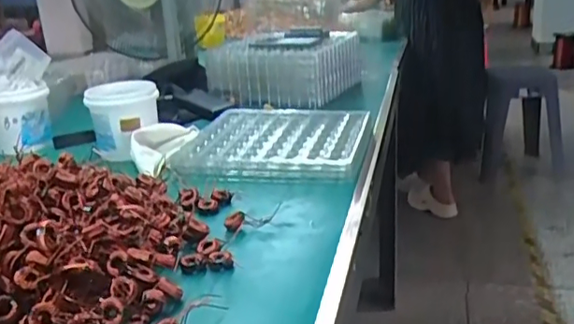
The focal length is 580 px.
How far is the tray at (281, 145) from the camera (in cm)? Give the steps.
Edges: (172, 155), (363, 153)
Physical size ≈ 32.1 cm
Size in the image = sqrt((363 - 172)^2 + (155 - 153)^2) = 191 px
Depth = focal length * physical size / size in the image = 580 * 32.1 / 191 = 97.5 cm
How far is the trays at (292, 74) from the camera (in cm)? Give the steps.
Edges: (206, 73), (361, 70)
Physical size ≈ 34.6 cm
Size in the image = sqrt((361 - 206)^2 + (73 - 70)^2) = 155 px
Depth = focal length * physical size / size in the image = 580 * 34.6 / 155 = 129.5 cm
